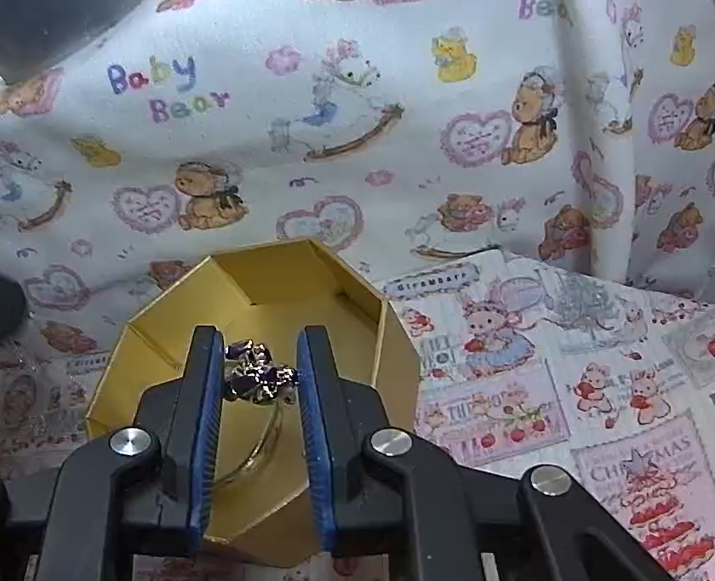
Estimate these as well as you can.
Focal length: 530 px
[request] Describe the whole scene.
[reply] A black gripper with blue pads reaches over an open gold box, with a shiny, ring-like metallic object between its jaws. The box sits on a surface covered in cute printed pictures of animals, strawberries and a Christmas cake. Behind it hangs a white cloth printed with teddy bears, rocking horses, hearts and yellow ducks.
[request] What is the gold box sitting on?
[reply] The gold box is on a surface covered with a printed pattern of cute animals and strawberries.
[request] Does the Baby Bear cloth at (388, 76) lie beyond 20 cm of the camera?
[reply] no
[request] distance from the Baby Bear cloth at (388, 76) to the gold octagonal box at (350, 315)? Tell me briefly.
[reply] I'd say 10.3 cm.
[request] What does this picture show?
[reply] It shows a robot-style gripper with a shiny ring-like object between its jaws, over an open gold box, in front of fabric with a teddy bear print.
